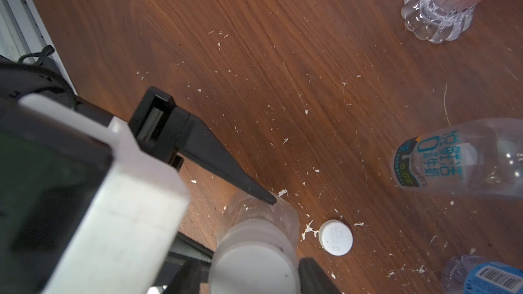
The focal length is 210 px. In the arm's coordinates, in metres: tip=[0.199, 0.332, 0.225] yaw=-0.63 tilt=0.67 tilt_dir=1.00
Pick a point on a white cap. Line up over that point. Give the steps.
White cap: pixel (335, 234)
Where the gripper would land: (241, 270)
Offset right in the picture ≈ 0.113 m
Offset up in the picture ≈ -0.014 m (measured parallel to the ground, though from here the point appears above the landing spot)
Picture right, in the arm's axes = (cos(yaw), sin(yaw)) = (cos(-0.63), sin(-0.63)) = (0.808, -0.589)
Picture up, in the arm's axes = (-sin(yaw), cos(yaw)) = (0.589, 0.808)
Move = offset right · picture right + offset up · picture up = 0.113 · (0.808, -0.589) + (-0.014) · (0.589, 0.808) = (0.083, -0.078) m
Target = tip + move = (0.199, 0.332) + (0.083, -0.078) = (0.282, 0.254) m
Length of the move = √(0.083² + (-0.078)²) = 0.114 m
Lined up before the move (within 0.02 m)? 0.114 ≥ 0.02, so no
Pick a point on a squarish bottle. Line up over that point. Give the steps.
Squarish bottle: pixel (475, 157)
Where the gripper would land: (241, 270)
Offset right in the picture ≈ 0.189 m
Offset up in the picture ≈ 0.062 m
Picture right, in the arm's axes = (cos(yaw), sin(yaw)) = (cos(-0.63), sin(-0.63)) = (0.808, -0.589)
Picture up, in the arm's axes = (-sin(yaw), cos(yaw)) = (0.589, 0.808)
Move = offset right · picture right + offset up · picture up = 0.189 · (0.808, -0.589) + 0.062 · (0.589, 0.808) = (0.189, -0.061) m
Target = tip + move = (0.199, 0.332) + (0.189, -0.061) = (0.388, 0.271) m
Length of the move = √(0.189² + (-0.061)²) = 0.199 m
Lined up before the move (within 0.02 m)? 0.199 ≥ 0.02, so no
